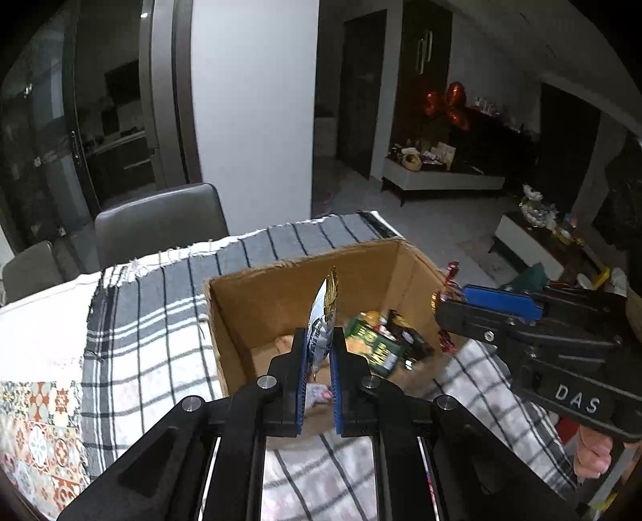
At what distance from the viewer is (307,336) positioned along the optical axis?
0.373 feet

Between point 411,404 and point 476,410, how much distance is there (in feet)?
1.045

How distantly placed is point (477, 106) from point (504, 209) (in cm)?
142.4

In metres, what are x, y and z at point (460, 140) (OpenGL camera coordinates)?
(1.611, 1.499, -2.150)

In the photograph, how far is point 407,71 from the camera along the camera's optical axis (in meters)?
1.612

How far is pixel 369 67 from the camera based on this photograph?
6.453 feet

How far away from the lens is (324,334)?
0.108 metres

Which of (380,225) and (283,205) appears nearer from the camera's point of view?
(380,225)

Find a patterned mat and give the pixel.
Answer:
(35, 433)

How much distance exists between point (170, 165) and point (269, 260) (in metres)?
1.113

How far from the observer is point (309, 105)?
1041 millimetres

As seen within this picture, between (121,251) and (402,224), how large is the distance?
1991mm

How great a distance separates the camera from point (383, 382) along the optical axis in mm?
78

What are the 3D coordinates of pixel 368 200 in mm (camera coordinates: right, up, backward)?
(484, 699, -2290)

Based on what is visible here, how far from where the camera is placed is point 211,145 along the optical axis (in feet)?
3.297

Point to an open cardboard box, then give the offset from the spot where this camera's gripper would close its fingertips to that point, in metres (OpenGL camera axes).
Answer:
[280,289], offset (-0.040, 0.017, -0.133)

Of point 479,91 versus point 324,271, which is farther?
point 479,91

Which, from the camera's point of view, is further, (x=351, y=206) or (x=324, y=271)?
(x=351, y=206)

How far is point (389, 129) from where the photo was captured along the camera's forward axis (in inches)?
81.99

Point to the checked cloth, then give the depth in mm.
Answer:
[152,321], 354 mm
